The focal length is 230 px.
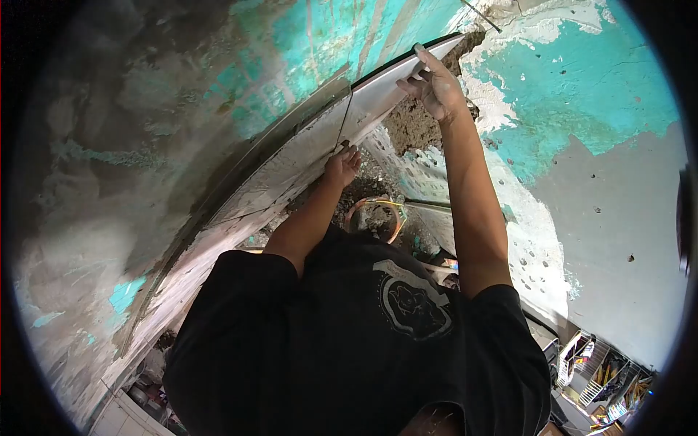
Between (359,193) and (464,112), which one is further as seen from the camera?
(359,193)

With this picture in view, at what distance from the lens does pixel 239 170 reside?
8.85 inches

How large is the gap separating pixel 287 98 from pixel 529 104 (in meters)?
0.369

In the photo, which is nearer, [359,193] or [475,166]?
[475,166]

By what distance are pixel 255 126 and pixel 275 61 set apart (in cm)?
7.3

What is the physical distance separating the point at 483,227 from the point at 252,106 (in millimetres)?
306

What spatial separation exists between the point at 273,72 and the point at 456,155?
26.0 cm

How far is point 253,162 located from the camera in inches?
9.15

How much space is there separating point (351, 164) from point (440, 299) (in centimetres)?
43.0

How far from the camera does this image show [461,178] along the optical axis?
0.286 m

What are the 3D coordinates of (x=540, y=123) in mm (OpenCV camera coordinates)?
(323, -165, 250)

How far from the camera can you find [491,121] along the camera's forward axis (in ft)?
1.179

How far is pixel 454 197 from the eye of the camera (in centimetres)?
30.6

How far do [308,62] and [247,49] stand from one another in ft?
0.217

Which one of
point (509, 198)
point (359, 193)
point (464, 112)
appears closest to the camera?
point (464, 112)

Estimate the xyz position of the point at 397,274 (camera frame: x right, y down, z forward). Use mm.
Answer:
(64, 73, 298)

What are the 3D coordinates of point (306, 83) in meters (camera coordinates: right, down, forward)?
(-0.038, -0.117, 0.162)

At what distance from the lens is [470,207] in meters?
0.281

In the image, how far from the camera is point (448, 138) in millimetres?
287

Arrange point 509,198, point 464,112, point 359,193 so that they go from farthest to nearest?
point 359,193 > point 509,198 > point 464,112

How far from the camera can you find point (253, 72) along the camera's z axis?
0.101 m

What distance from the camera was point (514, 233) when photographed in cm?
55.2
